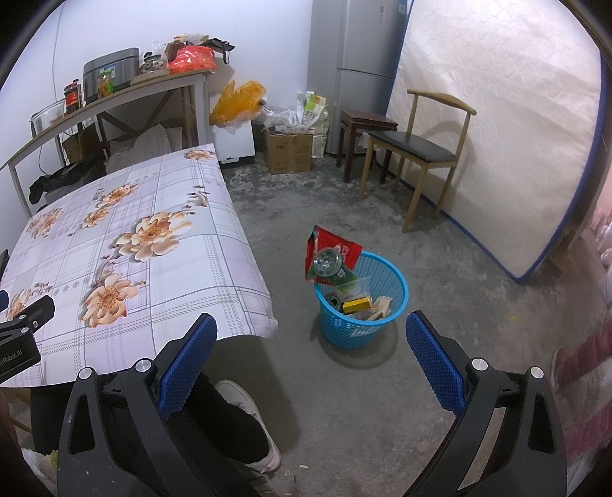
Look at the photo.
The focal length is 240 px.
Q: 0.6 m — is the point at 192,128 closer than that to the camera?
A: no
Q: What is the distance between the point at 428,329 and the point at 327,136, measured point to point, in m? A rough figure will do.
A: 1.9
Q: If you measured from the camera, would the point at 297,209 or the point at 326,294 be closer?
A: point at 326,294
Q: depth from camera for the point at 259,124
Measure in m. A rough figure will do.
A: 1.6
Q: Need to know how much deeper the point at 327,136 is than the point at 428,329. Measure in m. A rough figure will do.
A: 1.7
Q: Distance of the point at 450,244 from camera < 2.2 m?
A: yes
